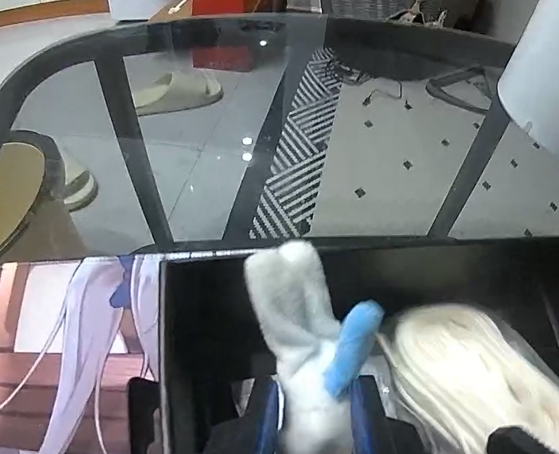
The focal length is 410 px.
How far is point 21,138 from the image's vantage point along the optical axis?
0.318 metres

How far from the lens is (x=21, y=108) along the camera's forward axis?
0.345m

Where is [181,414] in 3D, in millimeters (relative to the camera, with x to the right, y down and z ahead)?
(-30, 54, 109)

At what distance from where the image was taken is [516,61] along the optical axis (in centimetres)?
29.9

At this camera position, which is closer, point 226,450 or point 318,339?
point 226,450

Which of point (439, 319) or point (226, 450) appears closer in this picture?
point (226, 450)

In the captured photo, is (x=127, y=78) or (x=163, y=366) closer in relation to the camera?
(x=163, y=366)

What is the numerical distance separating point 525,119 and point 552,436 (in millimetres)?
279

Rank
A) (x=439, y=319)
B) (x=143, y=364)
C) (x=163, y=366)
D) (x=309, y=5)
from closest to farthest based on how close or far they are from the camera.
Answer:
(x=163, y=366), (x=439, y=319), (x=143, y=364), (x=309, y=5)

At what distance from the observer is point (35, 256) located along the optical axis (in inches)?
9.16

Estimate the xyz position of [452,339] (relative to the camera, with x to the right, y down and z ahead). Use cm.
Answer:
(6.5, 4.1, 14.1)

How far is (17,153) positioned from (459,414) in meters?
0.372

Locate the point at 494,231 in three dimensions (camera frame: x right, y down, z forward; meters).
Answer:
(0.141, 0.000, 0.245)

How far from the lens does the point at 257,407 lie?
10.0cm

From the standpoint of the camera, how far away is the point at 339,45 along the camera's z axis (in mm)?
386

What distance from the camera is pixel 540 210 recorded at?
26.0cm

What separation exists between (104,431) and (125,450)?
0.044 ft

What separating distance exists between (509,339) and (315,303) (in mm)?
85

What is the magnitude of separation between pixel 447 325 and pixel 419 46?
1.130 feet

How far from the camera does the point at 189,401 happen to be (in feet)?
0.392

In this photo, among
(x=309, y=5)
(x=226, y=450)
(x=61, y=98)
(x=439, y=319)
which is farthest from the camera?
(x=309, y=5)

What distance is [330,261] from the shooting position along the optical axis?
0.134 m

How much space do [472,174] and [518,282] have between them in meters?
0.139
